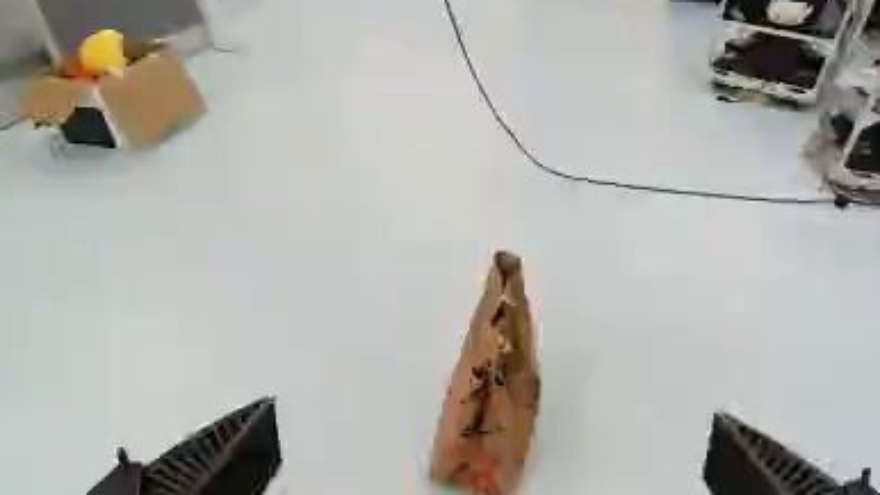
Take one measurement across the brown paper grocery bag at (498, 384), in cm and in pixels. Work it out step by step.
Real size ≈ 42.0 cm
Edges: (468, 491), (526, 289)
Apparent size = √((526 - 468)² + (491 - 289)²) = 210 px
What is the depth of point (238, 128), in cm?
232.3
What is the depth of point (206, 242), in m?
1.701
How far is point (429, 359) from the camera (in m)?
1.350
